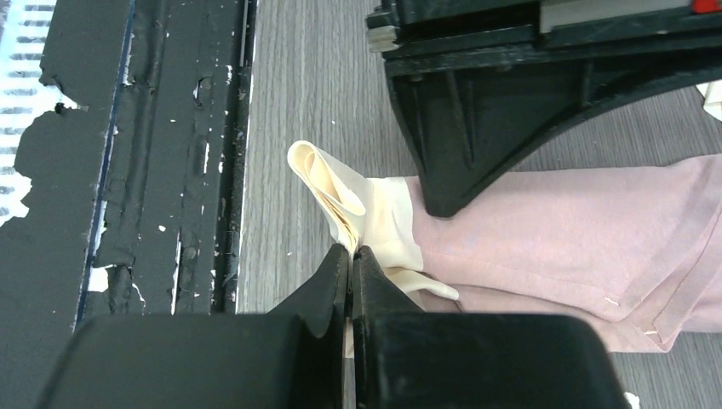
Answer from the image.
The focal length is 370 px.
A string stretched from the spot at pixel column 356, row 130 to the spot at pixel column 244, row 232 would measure 3.2 inches.
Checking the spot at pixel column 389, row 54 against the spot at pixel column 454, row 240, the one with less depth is the spot at pixel column 389, row 54.
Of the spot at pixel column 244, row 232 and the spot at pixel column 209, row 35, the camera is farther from the spot at pixel column 209, row 35.
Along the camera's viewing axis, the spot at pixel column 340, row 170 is 6.0 inches out.
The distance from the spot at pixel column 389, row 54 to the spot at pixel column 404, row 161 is 3.4 inches.
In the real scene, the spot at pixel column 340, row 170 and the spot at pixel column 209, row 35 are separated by 5.3 inches, point to point.
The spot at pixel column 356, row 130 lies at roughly 8.1 inches from the camera.
